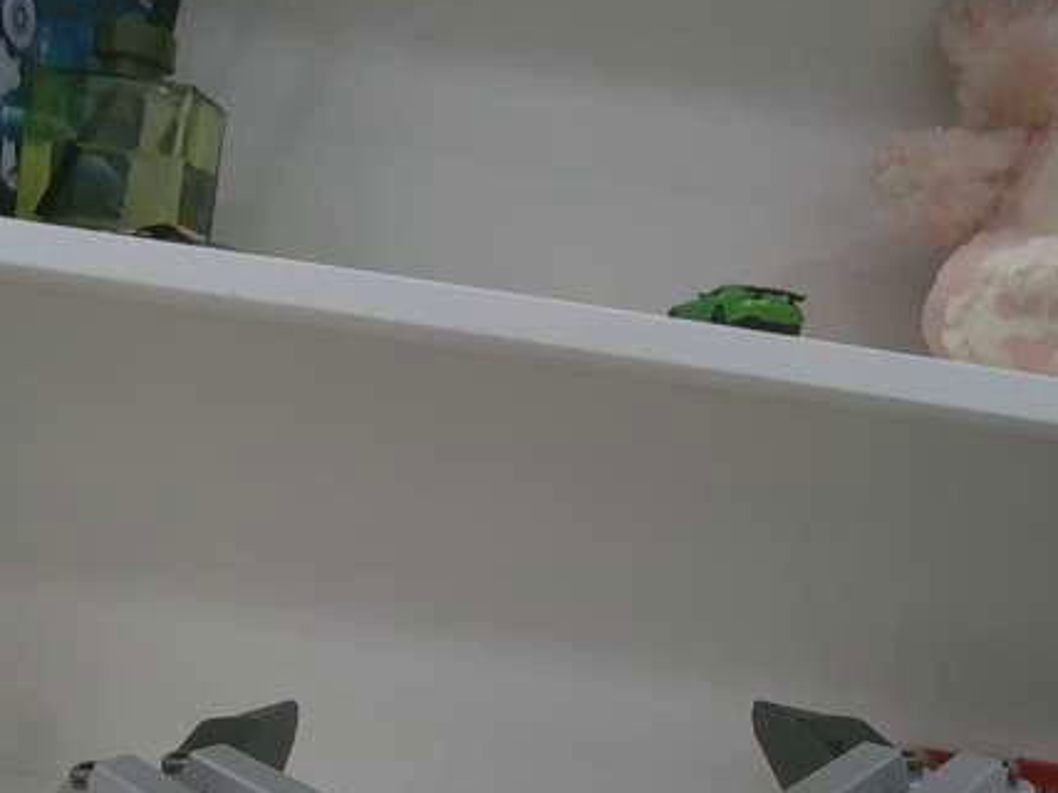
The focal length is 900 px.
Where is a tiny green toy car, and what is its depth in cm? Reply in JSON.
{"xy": [751, 308], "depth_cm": 36.9}
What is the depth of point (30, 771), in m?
0.578
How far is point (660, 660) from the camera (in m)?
0.564
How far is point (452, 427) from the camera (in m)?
0.552
